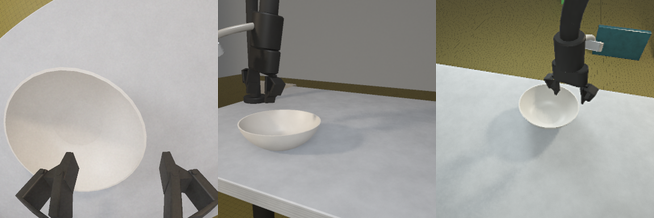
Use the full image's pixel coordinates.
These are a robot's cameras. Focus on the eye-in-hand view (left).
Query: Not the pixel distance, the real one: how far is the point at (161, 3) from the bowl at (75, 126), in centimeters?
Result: 20.3 centimeters
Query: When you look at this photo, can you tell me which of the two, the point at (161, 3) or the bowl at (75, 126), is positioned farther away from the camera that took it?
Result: the bowl at (75, 126)
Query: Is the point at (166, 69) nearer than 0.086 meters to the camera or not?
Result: no
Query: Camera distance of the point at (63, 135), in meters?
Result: 0.230 meters
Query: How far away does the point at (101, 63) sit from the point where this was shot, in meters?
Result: 0.190 meters
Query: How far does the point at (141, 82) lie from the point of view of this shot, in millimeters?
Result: 199 millimeters
